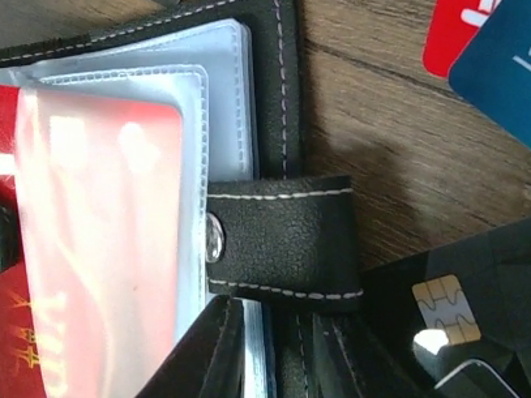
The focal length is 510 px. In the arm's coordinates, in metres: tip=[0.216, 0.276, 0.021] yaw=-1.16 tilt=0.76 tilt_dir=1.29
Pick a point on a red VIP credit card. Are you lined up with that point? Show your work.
Red VIP credit card: pixel (98, 158)
Where the gripper would land if lowered vertically: (283, 323)
Error right in the image ≈ -0.036 m
Error up in the image ≈ 0.031 m
Image right, in the arm's axes = (cos(yaw), sin(yaw)) = (cos(-1.16), sin(-1.16)) = (0.399, -0.917)
Image up, in the arm's axes = (-sin(yaw), cos(yaw)) = (0.917, 0.399)
Move = error right · image right + error up · image up = -0.036 · (0.399, -0.917) + 0.031 · (0.917, 0.399) = (0.014, 0.045) m
New position = tip + move = (0.216, 0.276) + (0.014, 0.045) = (0.230, 0.321) m
Distance to move = √(0.014² + 0.045²) = 0.047 m
Lined up (within 0.02 m)? 0.047 ≥ 0.02, so no
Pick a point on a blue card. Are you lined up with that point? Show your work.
Blue card: pixel (501, 76)
Where the gripper would land if lowered vertically: (283, 323)
Error right in the image ≈ 0.038 m
Error up in the image ≈ 0.043 m
Image right, in the arm's axes = (cos(yaw), sin(yaw)) = (cos(-1.16), sin(-1.16)) = (0.399, -0.917)
Image up, in the arm's axes = (-sin(yaw), cos(yaw)) = (0.917, 0.399)
Move = error right · image right + error up · image up = 0.038 · (0.399, -0.917) + 0.043 · (0.917, 0.399) = (0.055, -0.018) m
New position = tip + move = (0.216, 0.276) + (0.055, -0.018) = (0.271, 0.258) m
Distance to move = √(0.055² + (-0.018)²) = 0.058 m
Lined up (within 0.02 m)? 0.058 ≥ 0.02, so no
